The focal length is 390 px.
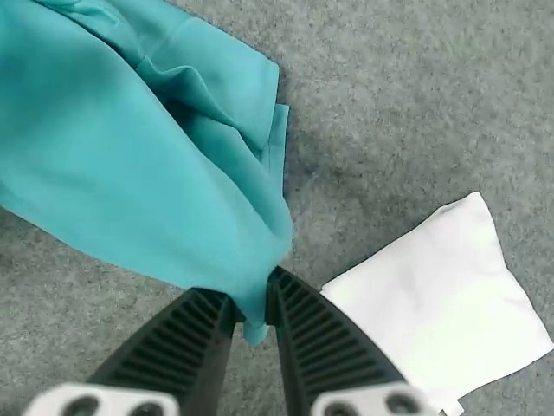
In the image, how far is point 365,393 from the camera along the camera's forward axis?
7.7 cm

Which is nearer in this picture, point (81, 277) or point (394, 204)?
point (81, 277)

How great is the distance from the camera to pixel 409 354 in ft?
0.984

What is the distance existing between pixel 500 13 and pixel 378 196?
0.661 feet

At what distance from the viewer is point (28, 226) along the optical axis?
0.262m

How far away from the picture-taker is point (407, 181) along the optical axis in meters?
0.326

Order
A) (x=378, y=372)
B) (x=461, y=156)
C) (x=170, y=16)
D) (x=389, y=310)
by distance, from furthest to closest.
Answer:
(x=461, y=156), (x=389, y=310), (x=170, y=16), (x=378, y=372)

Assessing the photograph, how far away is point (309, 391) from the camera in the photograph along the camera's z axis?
0.082 m

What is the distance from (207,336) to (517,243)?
338mm

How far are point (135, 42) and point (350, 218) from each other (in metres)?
0.195

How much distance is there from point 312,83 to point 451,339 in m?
0.227

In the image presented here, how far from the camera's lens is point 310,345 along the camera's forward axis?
96 mm

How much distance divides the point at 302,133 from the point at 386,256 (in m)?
0.116

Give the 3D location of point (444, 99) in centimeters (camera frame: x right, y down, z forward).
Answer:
(13.5, -9.3, 33.3)

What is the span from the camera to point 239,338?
0.965 ft

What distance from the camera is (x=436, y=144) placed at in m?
0.332

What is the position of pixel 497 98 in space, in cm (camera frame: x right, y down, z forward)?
(18.7, -9.7, 34.6)

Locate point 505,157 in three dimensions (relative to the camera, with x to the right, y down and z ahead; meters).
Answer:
(0.195, -0.045, 0.347)

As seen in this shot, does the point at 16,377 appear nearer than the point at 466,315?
Yes

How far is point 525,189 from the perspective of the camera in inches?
13.86

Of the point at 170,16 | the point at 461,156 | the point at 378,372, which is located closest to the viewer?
the point at 378,372

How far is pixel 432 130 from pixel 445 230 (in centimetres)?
8.6

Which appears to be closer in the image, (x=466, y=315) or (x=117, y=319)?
(x=117, y=319)
